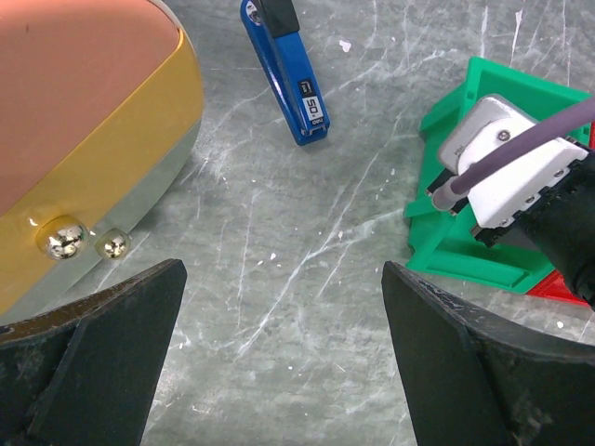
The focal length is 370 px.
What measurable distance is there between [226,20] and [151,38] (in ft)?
0.782

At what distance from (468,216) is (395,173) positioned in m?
0.088

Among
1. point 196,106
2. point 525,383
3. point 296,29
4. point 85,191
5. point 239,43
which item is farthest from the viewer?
point 239,43

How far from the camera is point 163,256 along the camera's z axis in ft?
1.052

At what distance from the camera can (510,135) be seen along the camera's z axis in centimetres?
17.1

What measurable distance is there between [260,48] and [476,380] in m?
0.337

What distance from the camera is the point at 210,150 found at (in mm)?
335

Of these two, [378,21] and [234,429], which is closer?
[234,429]

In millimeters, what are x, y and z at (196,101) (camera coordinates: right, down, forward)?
(-60, -74, 217)

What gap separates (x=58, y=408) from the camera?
0.253 feet

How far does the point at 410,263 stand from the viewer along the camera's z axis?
12.72 inches

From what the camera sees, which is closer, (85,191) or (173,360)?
(85,191)

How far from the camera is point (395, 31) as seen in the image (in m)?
0.375

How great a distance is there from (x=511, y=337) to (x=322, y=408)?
29.6cm

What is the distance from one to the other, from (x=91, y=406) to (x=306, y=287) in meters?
0.257

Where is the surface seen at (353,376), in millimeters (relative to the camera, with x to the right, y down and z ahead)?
(53, 141, 339)

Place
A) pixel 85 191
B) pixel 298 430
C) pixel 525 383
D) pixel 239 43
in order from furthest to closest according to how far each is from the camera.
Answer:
pixel 239 43
pixel 298 430
pixel 85 191
pixel 525 383

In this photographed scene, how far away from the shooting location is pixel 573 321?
0.380 metres

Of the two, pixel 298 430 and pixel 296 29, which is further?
pixel 298 430

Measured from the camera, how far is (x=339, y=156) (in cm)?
35.4

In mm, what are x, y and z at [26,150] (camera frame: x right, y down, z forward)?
(-98, -27, 131)

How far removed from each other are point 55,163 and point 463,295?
0.356 metres

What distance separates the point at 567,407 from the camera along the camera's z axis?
5.3 cm
